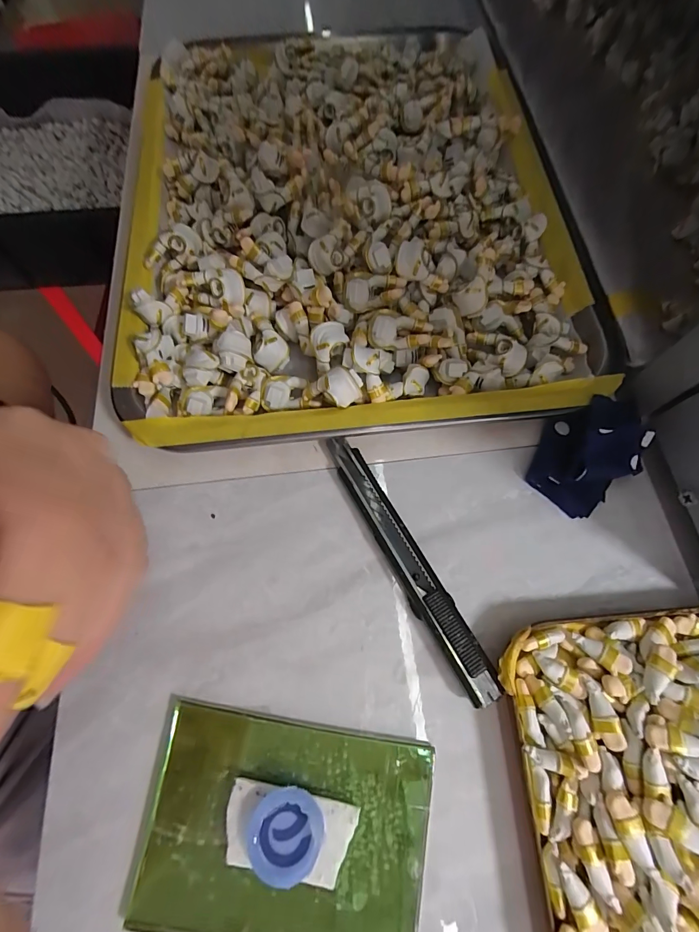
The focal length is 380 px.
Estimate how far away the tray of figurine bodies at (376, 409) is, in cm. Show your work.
Edge pixels: (110, 377), (623, 377)
Actual span across the view: about 32.6 cm
Span in the image = 623 - 110 = 513 px
Depth = focal length * actual span / span in the image = 380 * 32.6 / 513 = 24.1 cm
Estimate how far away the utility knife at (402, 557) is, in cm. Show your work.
Edge pixels: (328, 439), (493, 703)
Actual span across the view: about 14.5 cm
Span in the image = sqrt((493 - 328)^2 + (703 - 439)^2) = 311 px
Depth = focal length * actual span / span in the image = 380 * 14.5 / 311 = 17.7 cm
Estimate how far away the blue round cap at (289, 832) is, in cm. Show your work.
Edge pixels: (284, 786), (284, 890)
Actual span across the view: about 3.7 cm
Span in the image = 890 - 786 = 104 px
Depth = focal length * actual span / span in the image = 380 * 3.7 / 104 = 13.5 cm
